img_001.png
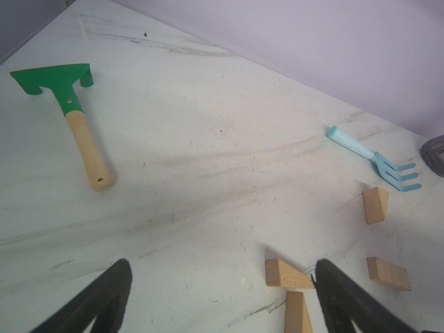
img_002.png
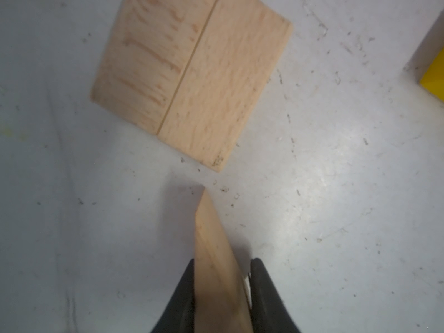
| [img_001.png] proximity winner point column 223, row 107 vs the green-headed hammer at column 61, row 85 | The green-headed hammer at column 61, row 85. |
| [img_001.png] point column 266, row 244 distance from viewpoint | 25 cm. |
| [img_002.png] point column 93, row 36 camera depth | 8 cm. |
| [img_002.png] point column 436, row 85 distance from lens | 8 cm. |
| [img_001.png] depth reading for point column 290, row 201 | 29 cm. |
